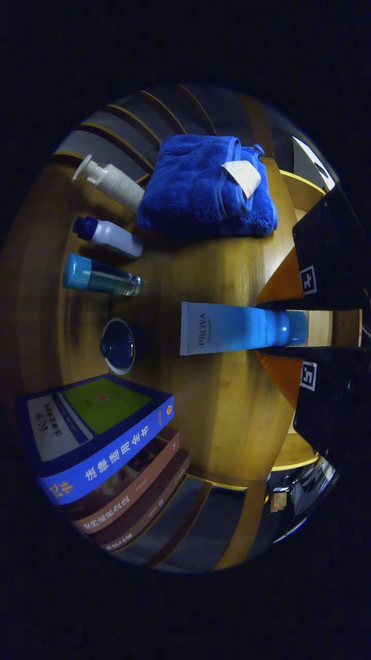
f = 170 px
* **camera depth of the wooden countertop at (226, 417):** 19.7 cm
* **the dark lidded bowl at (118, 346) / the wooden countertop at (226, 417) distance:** 19.3 cm
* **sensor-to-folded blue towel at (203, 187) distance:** 11.3 cm
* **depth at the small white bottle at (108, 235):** 16.2 cm
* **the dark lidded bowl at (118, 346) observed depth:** 21.0 cm
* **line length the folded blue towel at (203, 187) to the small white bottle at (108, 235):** 14.0 cm
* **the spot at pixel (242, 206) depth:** 11.4 cm
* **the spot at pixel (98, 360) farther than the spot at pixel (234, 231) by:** 9.6 cm
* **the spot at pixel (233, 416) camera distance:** 19.4 cm
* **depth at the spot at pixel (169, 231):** 17.1 cm
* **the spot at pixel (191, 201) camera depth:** 12.3 cm
